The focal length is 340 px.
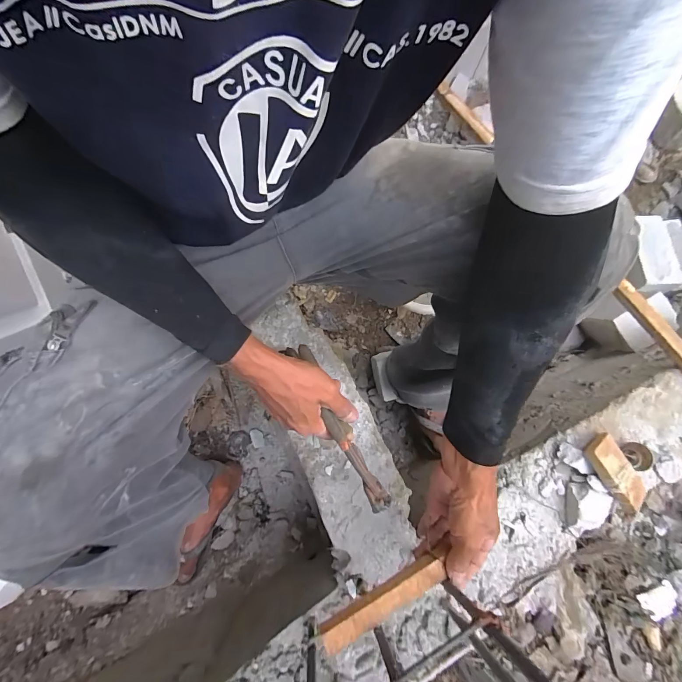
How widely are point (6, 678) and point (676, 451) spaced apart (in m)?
1.20

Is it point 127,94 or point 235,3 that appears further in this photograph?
point 127,94

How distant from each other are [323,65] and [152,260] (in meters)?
0.23

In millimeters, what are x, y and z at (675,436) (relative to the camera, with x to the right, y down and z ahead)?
(539, 153, 556)

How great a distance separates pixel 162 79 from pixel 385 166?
263 mm

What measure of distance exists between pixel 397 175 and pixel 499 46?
17.2cm

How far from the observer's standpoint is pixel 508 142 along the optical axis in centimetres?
22.3

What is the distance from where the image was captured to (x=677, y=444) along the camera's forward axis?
1.800 feet

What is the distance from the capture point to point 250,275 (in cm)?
39.8

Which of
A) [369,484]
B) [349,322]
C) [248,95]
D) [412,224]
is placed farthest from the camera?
[349,322]

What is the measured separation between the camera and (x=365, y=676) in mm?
448

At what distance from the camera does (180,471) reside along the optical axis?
512mm

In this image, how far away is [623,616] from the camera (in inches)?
24.47

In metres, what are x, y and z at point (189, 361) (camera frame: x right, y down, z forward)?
(-0.167, 0.023, 0.380)

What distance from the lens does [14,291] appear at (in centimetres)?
68.4

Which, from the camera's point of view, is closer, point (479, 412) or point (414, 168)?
point (479, 412)

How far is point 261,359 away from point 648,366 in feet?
2.49

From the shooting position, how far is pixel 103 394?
34.3 cm

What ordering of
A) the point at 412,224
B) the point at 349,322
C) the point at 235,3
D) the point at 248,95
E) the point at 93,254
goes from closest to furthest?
the point at 235,3, the point at 248,95, the point at 93,254, the point at 412,224, the point at 349,322

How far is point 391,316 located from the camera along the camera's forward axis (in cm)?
89.8

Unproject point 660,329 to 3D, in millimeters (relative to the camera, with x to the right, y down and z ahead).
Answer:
(540, -19, 582)

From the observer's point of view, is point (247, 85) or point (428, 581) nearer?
point (247, 85)

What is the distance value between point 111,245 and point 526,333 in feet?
1.17
